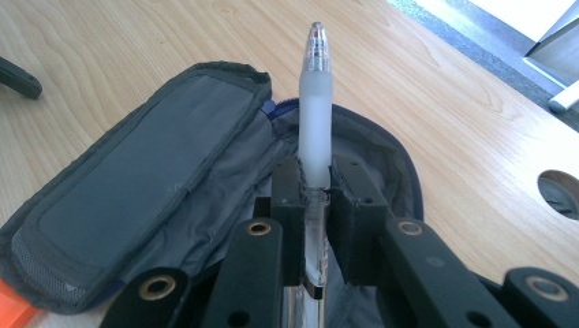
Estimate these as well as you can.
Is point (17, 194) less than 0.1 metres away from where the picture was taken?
Nope.
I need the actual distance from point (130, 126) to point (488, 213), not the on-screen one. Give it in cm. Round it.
31 centimetres.
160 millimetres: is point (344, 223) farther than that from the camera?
Nope.
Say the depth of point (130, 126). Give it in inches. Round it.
10 inches.
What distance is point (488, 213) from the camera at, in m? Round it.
0.25 metres.
